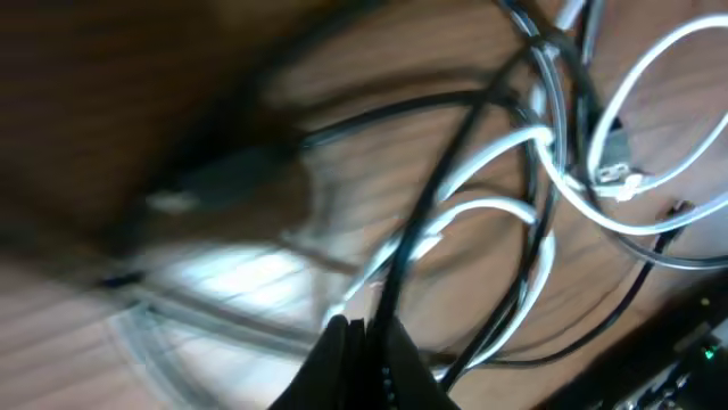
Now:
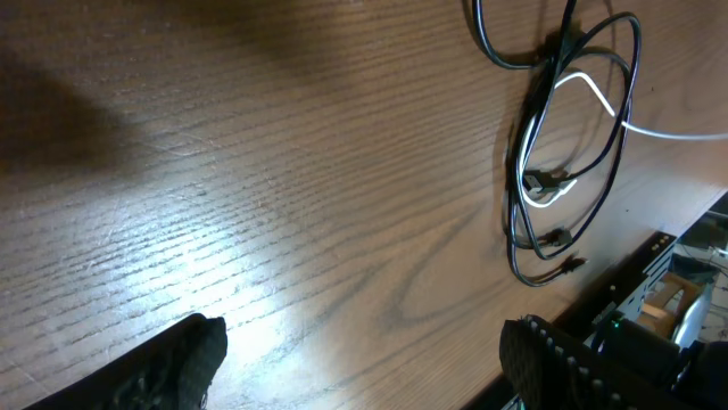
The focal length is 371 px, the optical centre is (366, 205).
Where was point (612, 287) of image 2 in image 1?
[704, 301]
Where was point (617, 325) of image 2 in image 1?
[710, 355]
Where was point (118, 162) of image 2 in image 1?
out of view
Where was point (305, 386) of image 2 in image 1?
out of view
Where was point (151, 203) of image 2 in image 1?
out of view
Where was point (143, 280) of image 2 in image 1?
out of view
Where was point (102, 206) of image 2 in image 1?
out of view
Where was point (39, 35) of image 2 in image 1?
out of view
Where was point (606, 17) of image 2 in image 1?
out of view
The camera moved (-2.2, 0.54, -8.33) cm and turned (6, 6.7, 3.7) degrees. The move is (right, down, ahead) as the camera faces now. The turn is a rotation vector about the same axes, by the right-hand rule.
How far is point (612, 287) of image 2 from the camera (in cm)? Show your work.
In image 1: (704, 301)
Lens distortion: small
Corrected for the turn = (704, 301) rotated by (-6, -6.7, -3.7) degrees = (646, 313)
Shift in x = 646 - 612 = 34 px
Pixels from centre = 646 - 366 = 280 px
Depth = (focal length * move right - pixels from centre * move ahead) / shift = (371 * (-2.2) - 280 * (-8.33)) / 34 = (-816.2 - (-2332.4)) / 34 = 1516.2 / 34 = 44.6 cm
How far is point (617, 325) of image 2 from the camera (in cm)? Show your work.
In image 1: (710, 355)
Lens distortion: small
Corrected for the turn = (710, 355) rotated by (-6, -6.7, -3.7) degrees = (659, 365)
Shift in x = 659 - 617 = 42 px
Pixels from centre = 659 - 366 = 293 px
Depth = (focal length * move right - pixels from centre * move ahead) / shift = (371 * (-2.2) - 293 * (-8.33)) / 42 = (-816.2 - (-2440.69)) / 42 = 1624.49 / 42 = 38.7 cm
